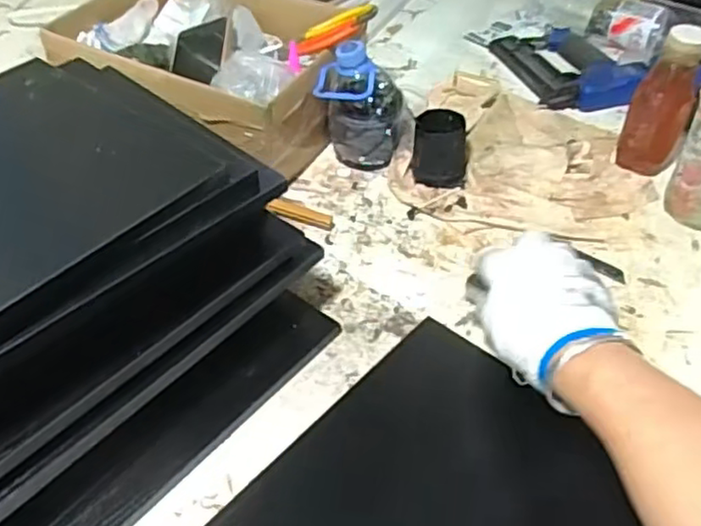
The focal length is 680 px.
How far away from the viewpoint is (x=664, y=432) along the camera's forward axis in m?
0.336

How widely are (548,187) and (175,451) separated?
49.3 centimetres

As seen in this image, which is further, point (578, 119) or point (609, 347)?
point (578, 119)

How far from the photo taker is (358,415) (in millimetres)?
530

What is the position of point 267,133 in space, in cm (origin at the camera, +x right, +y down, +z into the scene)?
(-8.6, -13.3, 69.4)

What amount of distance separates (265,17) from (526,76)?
1.203 ft

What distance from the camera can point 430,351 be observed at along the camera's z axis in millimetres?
563

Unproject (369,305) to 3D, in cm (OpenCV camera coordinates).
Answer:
(1.8, 4.0, 64.1)

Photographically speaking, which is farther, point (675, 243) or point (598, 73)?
point (598, 73)

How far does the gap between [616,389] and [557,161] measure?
458 millimetres

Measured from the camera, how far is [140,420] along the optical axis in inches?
20.74

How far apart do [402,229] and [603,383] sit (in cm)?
38.1

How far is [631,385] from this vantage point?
36.8 centimetres

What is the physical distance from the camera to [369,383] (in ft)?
1.757

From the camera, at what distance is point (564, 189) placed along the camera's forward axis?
0.767 meters

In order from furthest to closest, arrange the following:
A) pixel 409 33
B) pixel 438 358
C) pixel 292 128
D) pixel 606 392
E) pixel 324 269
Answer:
pixel 409 33 → pixel 292 128 → pixel 324 269 → pixel 438 358 → pixel 606 392

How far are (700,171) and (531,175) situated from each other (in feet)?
0.548

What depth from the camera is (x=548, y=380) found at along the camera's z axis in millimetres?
428

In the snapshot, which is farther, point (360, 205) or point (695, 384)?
point (360, 205)

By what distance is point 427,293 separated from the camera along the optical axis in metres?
0.676

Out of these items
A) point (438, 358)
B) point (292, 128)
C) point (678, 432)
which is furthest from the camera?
point (292, 128)

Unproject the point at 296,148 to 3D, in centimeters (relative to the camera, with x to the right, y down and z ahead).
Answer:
(-6.2, -13.0, 77.3)

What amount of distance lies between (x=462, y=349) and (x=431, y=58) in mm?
568
